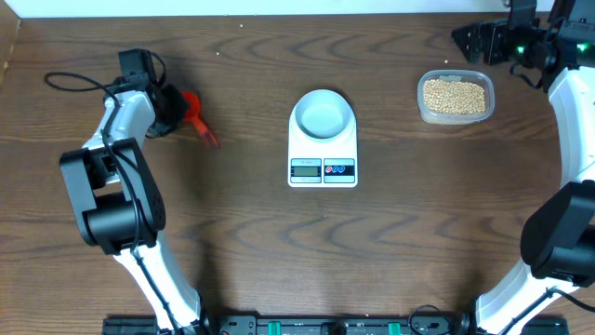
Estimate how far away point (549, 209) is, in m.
0.48
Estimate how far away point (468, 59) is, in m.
0.72
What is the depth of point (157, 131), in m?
0.89
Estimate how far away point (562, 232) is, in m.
0.46
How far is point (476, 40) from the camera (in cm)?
69.7
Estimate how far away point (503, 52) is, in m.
0.70
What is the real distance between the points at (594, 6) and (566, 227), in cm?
32.2
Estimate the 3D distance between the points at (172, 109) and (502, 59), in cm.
61.8
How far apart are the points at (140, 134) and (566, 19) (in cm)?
63.2
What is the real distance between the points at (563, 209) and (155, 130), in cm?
73.5
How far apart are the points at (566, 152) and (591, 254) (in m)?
0.12
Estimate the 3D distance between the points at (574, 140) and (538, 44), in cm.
20.9
